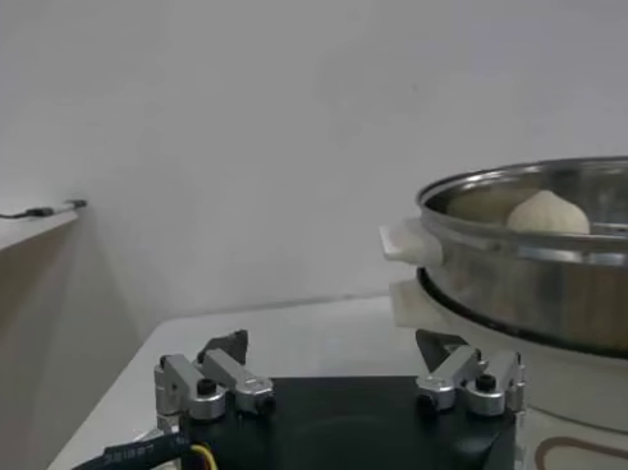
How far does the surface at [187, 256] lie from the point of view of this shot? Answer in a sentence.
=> The distance between the lens and the surface at [187, 256] is 699mm.
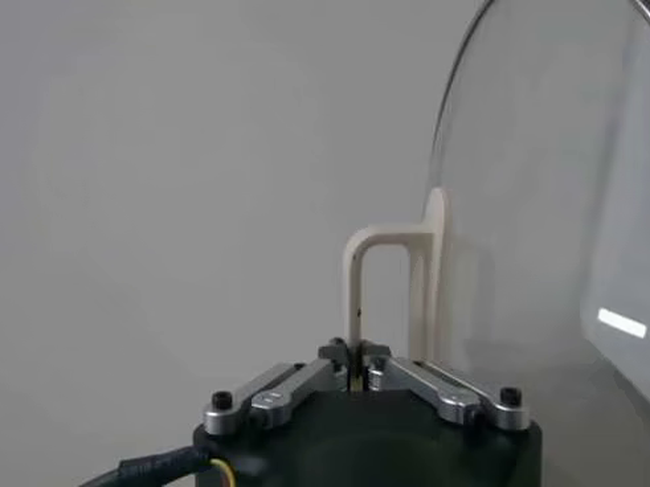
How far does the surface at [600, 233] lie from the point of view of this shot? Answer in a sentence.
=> The distance between the lens and the surface at [600, 233] is 504mm.
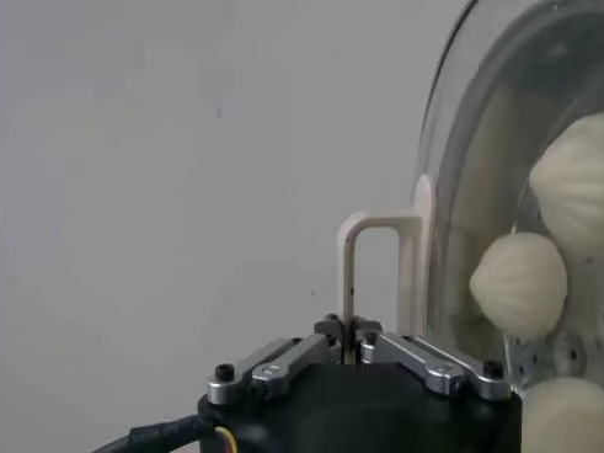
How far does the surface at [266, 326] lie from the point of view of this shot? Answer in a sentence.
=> The distance between the lens and the surface at [266, 326] is 549mm.
